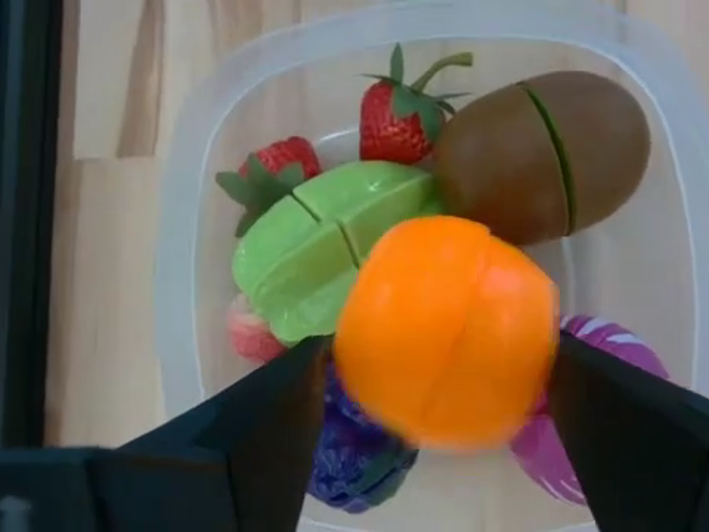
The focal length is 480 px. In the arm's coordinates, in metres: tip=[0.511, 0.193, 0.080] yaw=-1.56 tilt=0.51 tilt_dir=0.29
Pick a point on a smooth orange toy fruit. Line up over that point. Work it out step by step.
Smooth orange toy fruit: at (446, 325)
Where the gripper would land: (431, 354)
Gap right in the picture ≈ 0.005 m
Gap up in the picture ≈ 0.006 m
Picture right, in the arm's axes = (cos(yaw), sin(yaw)) = (cos(-1.56), sin(-1.56)) = (0.011, -1.000)
Picture up, in the arm's axes = (-sin(yaw), cos(yaw)) = (1.000, 0.011)
Move = gap right × picture right + gap up × picture up = 0.005 × (0.011, -1.000) + 0.006 × (1.000, 0.011) = (0.006, -0.005) m
Goal = tip + move = (0.511, 0.193) + (0.006, -0.005) = (0.517, 0.188) m
Distance to move = √(0.006² + (-0.005)²) = 0.008 m
Lined up before the move (within 0.02 m)? 0.008 < 0.02, so yes
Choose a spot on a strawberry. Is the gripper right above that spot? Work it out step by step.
Strawberry: at (282, 164)
Where the gripper would land: (431, 354)
Gap right in the picture ≈ -0.053 m
Gap up in the picture ≈ 0.064 m
Picture right, in the arm's axes = (cos(yaw), sin(yaw)) = (cos(-1.56), sin(-1.56)) = (0.011, -1.000)
Picture up, in the arm's axes = (-sin(yaw), cos(yaw)) = (1.000, 0.011)
Move = gap right × picture right + gap up × picture up = -0.053 × (0.011, -1.000) + 0.064 × (1.000, 0.011) = (0.063, 0.054) m
Goal = tip + move = (0.511, 0.193) + (0.063, 0.054) = (0.574, 0.247) m
Distance to move = √(0.063² + 0.054²) = 0.083 m
Lined up (within 0.02 m)? 0.083 ≥ 0.02, so no
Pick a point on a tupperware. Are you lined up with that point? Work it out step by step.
Tupperware: at (643, 271)
Where the gripper would land: (431, 354)
Gap right in the picture ≈ 0.074 m
Gap up in the picture ≈ 0.028 m
Picture right, in the arm's axes = (cos(yaw), sin(yaw)) = (cos(-1.56), sin(-1.56)) = (0.011, -1.000)
Picture up, in the arm's axes = (-sin(yaw), cos(yaw)) = (1.000, 0.011)
Move = gap right × picture right + gap up × picture up = 0.074 × (0.011, -1.000) + 0.028 × (1.000, 0.011) = (0.029, -0.074) m
Goal = tip + move = (0.511, 0.193) + (0.029, -0.074) = (0.540, 0.119) m
Distance to move = √(0.029² + (-0.074)²) = 0.079 m
Lined up (within 0.02 m)? 0.079 ≥ 0.02, so no
